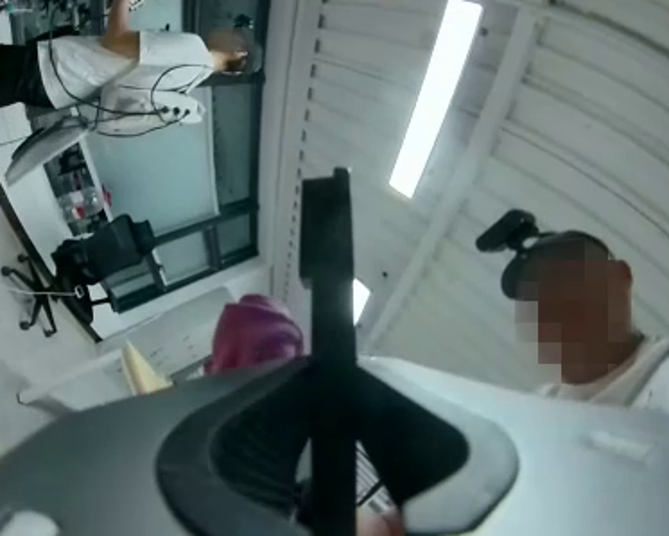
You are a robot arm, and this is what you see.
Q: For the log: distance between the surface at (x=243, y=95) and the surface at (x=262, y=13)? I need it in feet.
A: roughly 2.8ft
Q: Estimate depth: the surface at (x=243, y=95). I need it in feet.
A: roughly 7.7ft
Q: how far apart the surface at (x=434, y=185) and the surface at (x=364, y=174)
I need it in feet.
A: roughly 2.3ft
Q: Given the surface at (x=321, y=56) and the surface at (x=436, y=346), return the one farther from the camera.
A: the surface at (x=436, y=346)
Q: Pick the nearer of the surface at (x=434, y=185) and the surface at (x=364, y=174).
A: the surface at (x=434, y=185)
